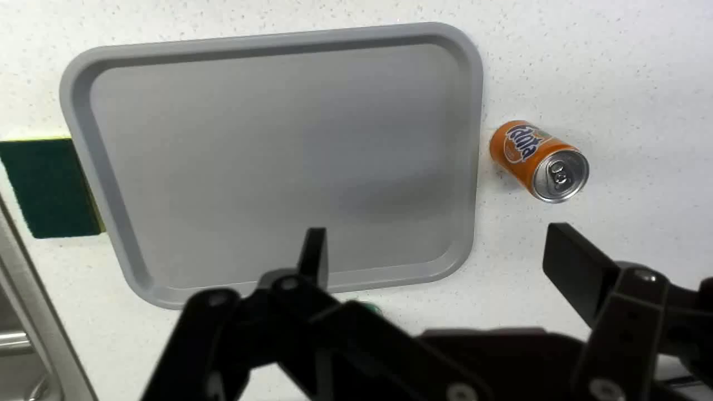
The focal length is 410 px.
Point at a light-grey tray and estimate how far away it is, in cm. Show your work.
Pixel: (250, 161)
Endpoints: (89, 182), (479, 152)
Size in the image = √((479 − 89)² + (182 − 152)²) = 391 px
Physical size ≈ 41.5 cm
Depth = focal length × physical size / size in the image = 410 × 41.5 / 391 = 43.5 cm
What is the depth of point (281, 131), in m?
0.434
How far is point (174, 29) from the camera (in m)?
0.386
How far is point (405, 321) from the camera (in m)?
0.561
